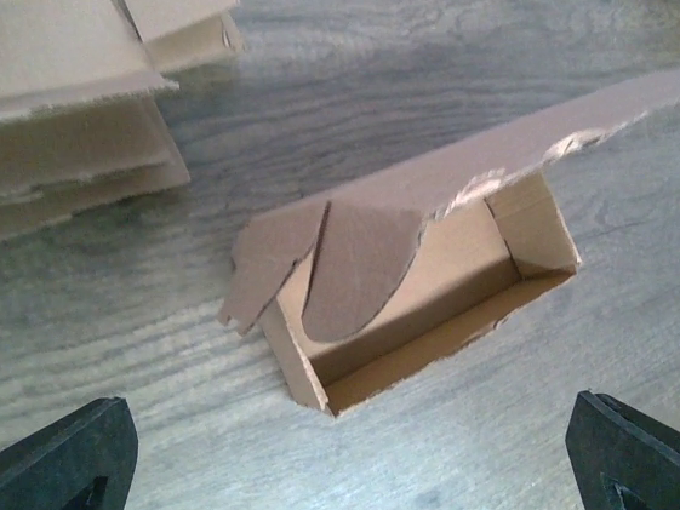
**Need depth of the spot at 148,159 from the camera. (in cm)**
Approx. 22.5 centimeters.

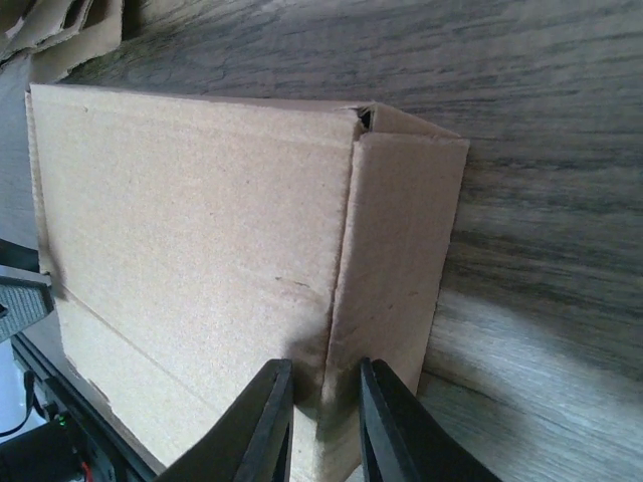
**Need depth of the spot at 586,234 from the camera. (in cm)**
Approx. 9.4 centimeters.

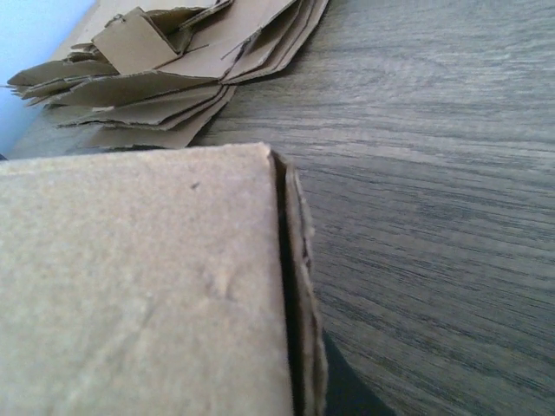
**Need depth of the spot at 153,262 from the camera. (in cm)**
Approx. 5.8 centimeters.

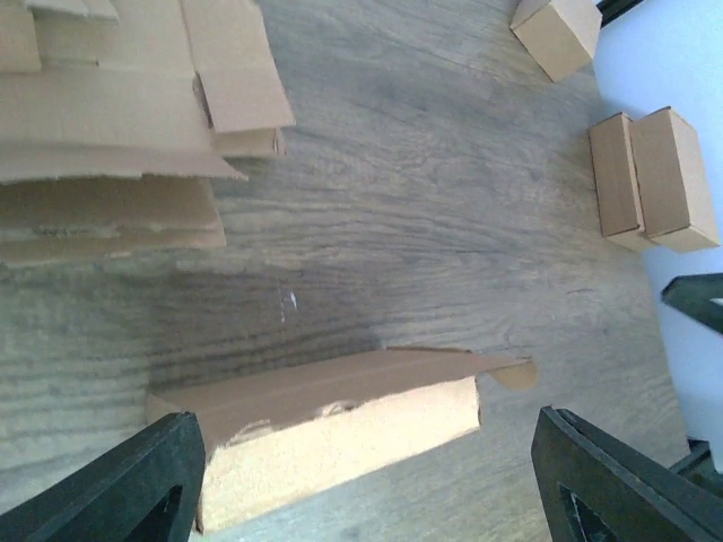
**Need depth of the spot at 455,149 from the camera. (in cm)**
Approx. 48.3 centimeters.

